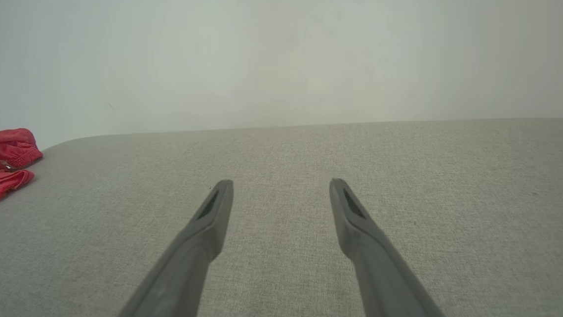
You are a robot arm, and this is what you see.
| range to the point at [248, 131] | 15.6 inches |
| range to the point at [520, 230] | 6.6 inches |
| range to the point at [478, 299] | 5.3 inches |
